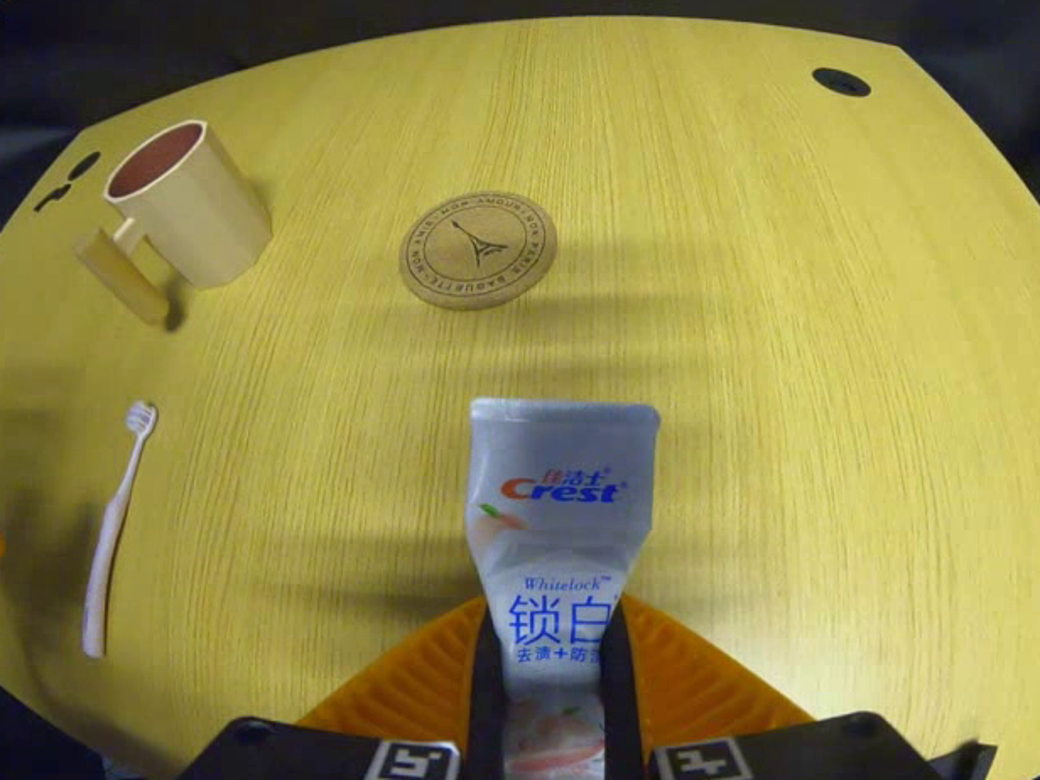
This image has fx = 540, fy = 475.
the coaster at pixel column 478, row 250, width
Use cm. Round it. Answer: about 9 centimeters
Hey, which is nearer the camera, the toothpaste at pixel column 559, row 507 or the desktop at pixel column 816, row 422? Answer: the toothpaste
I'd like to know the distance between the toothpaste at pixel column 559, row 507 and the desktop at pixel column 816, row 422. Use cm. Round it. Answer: about 16 centimeters
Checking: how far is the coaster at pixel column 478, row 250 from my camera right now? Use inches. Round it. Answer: about 12 inches
